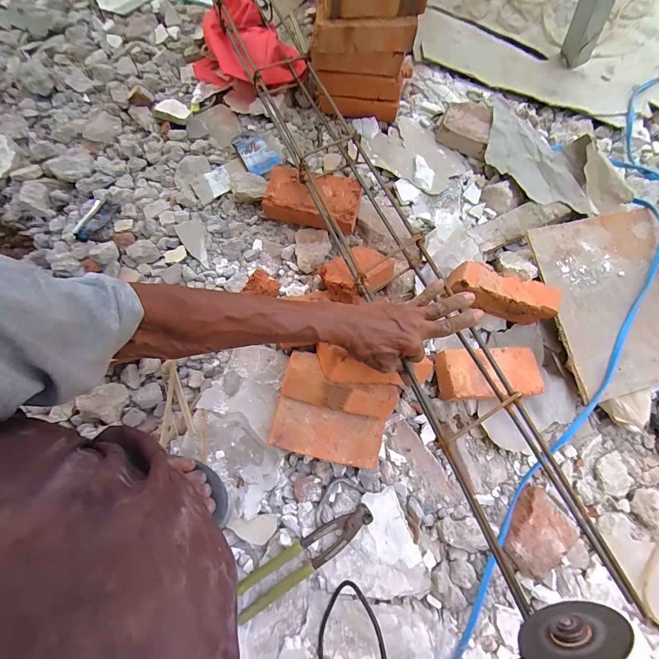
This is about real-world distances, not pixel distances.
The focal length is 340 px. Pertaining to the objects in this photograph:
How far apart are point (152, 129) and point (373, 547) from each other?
2.840 feet

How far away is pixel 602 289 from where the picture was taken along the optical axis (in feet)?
1.88

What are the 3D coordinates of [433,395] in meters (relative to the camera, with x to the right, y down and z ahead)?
(0.174, 0.110, 0.573)

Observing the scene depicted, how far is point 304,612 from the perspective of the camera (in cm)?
47.7

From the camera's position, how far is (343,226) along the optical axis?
1.909 ft

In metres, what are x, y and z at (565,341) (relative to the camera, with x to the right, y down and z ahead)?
(0.380, 0.020, 0.553)

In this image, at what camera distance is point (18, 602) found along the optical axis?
0.10 meters

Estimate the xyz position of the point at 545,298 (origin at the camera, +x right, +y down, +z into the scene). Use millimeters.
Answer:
(325, -46, 516)

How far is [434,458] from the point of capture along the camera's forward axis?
0.55m

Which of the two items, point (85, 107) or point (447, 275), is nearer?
point (447, 275)

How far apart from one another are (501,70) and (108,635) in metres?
1.02

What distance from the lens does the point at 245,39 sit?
27.67 inches

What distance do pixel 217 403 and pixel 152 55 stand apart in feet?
2.61

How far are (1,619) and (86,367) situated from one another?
0.22m

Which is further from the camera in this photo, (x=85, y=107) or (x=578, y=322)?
(x=85, y=107)

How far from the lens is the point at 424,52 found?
0.74 meters

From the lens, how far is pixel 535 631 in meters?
0.31

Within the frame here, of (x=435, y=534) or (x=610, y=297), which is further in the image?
(x=610, y=297)

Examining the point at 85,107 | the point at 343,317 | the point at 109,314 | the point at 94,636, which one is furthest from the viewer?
the point at 85,107

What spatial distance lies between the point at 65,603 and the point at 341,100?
771 millimetres

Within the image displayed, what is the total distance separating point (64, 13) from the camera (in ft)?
2.65

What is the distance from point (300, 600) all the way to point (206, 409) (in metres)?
0.30

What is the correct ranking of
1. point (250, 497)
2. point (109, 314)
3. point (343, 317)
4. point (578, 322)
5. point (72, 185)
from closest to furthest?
point (109, 314)
point (343, 317)
point (250, 497)
point (578, 322)
point (72, 185)
